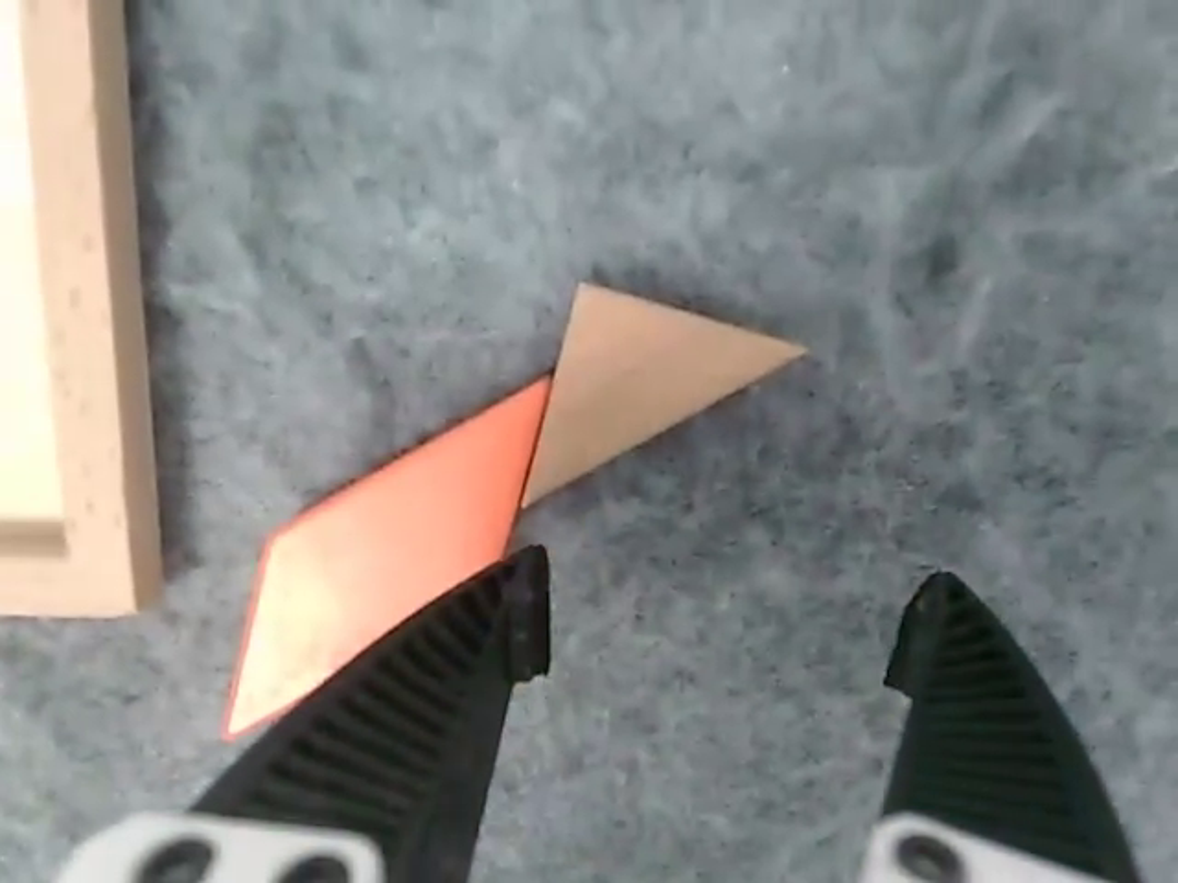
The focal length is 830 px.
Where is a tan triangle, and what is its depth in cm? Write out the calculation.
Pixel: (635, 379)
Opposite edges: (587, 284), (666, 430)
Apparent size = sqrt((666 - 587)**2 + (430 - 284)**2) = 166 px
Actual size ~ 2.4 cm
Distance = focal length * actual size / apparent size = 830 * 2.4 / 166 = 12.0 cm
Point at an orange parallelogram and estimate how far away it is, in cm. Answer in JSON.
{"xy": [387, 550], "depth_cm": 12.4}
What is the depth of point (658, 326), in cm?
11.9
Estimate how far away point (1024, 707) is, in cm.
9.4
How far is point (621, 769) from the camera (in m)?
0.140
